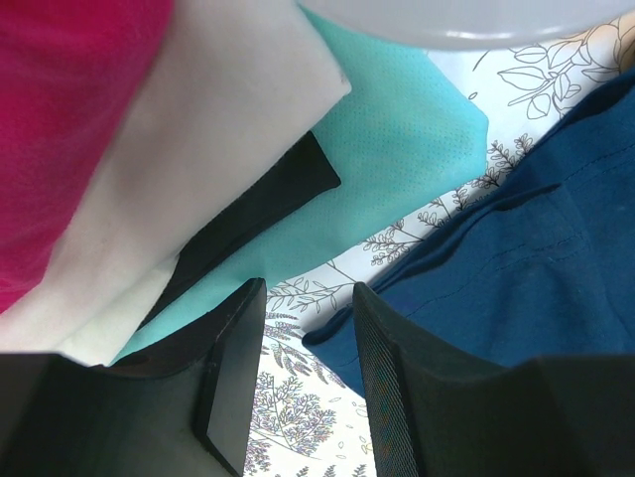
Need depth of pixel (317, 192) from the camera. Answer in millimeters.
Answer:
Approximately 139 millimeters
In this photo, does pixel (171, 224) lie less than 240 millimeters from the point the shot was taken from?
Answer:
Yes
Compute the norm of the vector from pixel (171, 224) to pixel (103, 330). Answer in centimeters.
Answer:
Approximately 7.3 centimeters
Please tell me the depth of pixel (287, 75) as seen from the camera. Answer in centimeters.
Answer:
Approximately 10.3 centimeters
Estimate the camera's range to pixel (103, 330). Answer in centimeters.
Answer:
Approximately 16.4 centimeters
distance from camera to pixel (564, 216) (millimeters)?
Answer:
Approximately 139 millimeters
